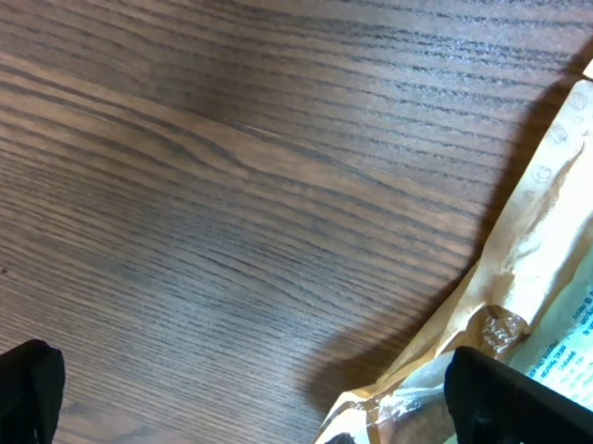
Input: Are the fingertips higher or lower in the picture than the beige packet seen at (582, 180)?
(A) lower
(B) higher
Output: (A) lower
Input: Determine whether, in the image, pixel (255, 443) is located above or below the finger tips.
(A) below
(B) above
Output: (A) below
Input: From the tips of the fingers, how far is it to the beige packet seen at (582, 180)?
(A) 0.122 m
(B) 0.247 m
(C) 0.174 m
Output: (A) 0.122 m
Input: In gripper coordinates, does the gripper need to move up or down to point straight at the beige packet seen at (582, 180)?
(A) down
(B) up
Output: (B) up
